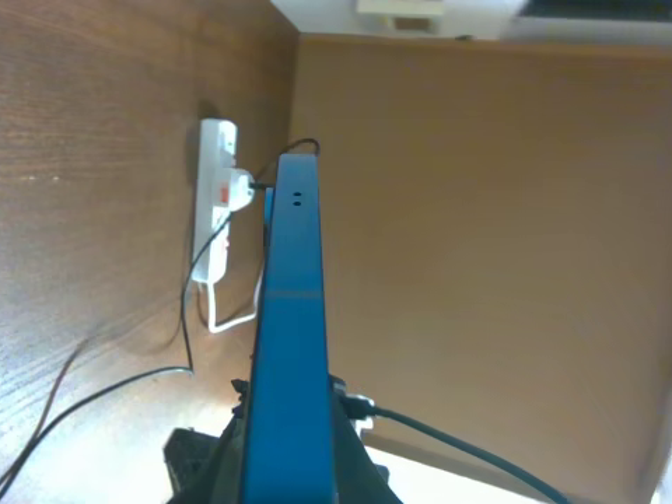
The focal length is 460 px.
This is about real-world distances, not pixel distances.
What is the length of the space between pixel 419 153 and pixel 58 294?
0.693 metres

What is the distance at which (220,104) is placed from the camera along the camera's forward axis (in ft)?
1.916

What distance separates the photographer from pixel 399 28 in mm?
778

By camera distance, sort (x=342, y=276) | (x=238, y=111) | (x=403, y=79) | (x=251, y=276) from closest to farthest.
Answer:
(x=238, y=111)
(x=251, y=276)
(x=403, y=79)
(x=342, y=276)

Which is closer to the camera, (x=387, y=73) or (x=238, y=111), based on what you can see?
(x=238, y=111)

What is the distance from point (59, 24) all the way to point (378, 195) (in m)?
0.666

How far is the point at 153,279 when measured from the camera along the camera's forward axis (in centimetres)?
48.3

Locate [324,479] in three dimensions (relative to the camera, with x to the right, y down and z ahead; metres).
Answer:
(-0.002, 0.033, 0.066)

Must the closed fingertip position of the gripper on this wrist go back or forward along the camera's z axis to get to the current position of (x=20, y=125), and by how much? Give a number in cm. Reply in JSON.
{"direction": "forward", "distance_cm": 18.9}

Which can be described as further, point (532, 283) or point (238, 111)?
point (532, 283)

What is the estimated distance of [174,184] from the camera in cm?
49.4

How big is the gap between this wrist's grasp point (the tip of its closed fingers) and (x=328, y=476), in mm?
30

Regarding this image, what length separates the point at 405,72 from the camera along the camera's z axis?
0.869 m

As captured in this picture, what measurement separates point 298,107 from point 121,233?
59.2cm

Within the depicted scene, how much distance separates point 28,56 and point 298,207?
27.4 centimetres

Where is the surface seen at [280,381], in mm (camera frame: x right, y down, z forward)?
(-10, 23, 80)

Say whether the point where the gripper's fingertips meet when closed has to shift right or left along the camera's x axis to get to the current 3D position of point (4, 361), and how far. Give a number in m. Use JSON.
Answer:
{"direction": "left", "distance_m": 0.223}

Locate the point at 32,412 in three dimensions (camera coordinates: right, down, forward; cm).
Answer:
(-23.5, 12.5, 33.2)

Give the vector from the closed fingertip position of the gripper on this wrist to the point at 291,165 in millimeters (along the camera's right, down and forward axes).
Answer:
(-6, -62, 52)

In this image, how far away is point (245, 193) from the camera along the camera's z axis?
0.561m

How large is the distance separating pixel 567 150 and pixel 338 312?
20.68 inches

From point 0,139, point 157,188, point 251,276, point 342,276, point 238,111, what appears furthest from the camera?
point 342,276

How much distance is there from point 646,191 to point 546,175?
159 mm

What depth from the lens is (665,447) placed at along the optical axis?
84.4 centimetres

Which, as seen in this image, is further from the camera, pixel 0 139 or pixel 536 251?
pixel 536 251

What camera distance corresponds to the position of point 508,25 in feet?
2.584

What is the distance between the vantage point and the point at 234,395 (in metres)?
0.843
